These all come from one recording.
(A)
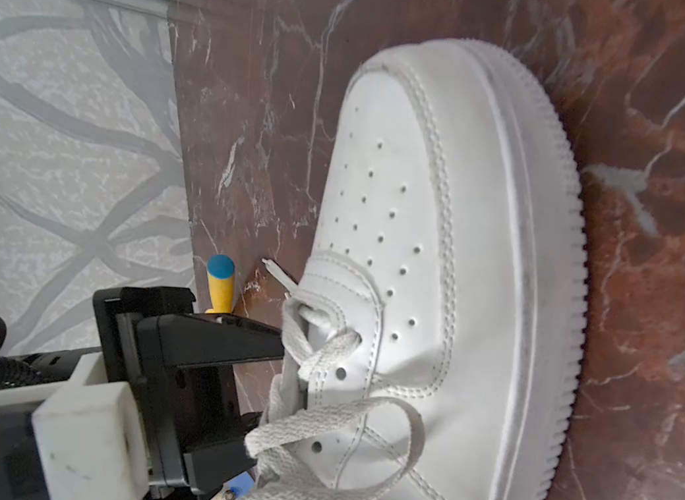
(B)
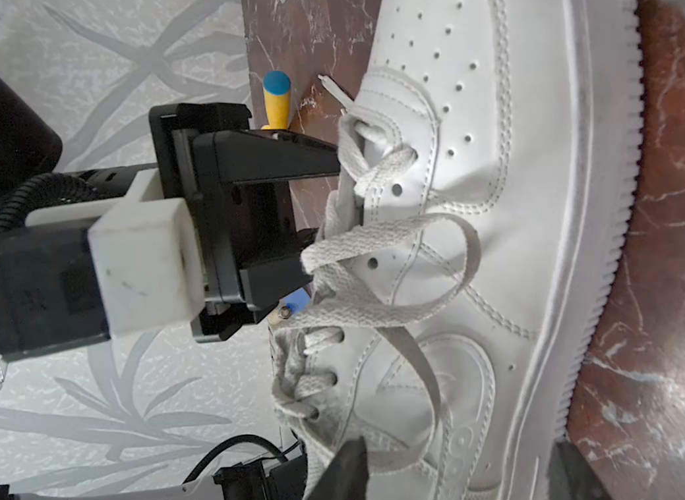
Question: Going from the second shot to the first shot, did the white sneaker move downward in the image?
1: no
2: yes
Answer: 2: yes

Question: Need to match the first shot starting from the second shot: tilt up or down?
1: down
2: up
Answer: 2: up

